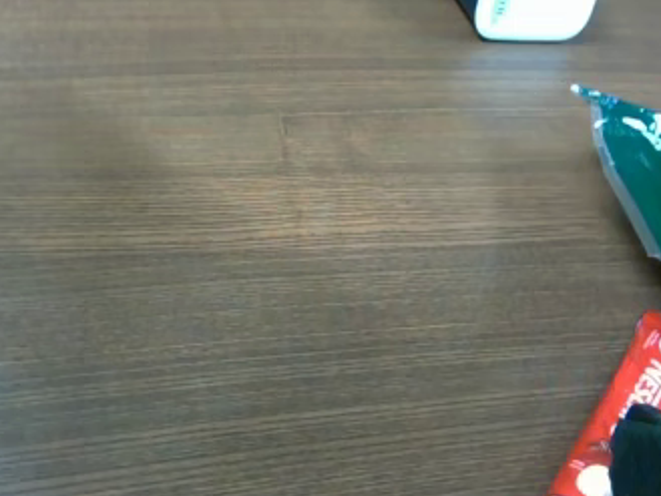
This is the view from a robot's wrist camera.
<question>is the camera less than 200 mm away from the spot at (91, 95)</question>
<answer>no</answer>
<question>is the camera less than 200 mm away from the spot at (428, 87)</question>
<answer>no</answer>
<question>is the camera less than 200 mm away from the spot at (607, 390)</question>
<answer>no</answer>
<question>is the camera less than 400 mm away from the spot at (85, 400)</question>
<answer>yes</answer>
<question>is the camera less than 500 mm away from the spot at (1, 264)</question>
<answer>yes</answer>
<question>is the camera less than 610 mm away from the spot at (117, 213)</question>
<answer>yes</answer>
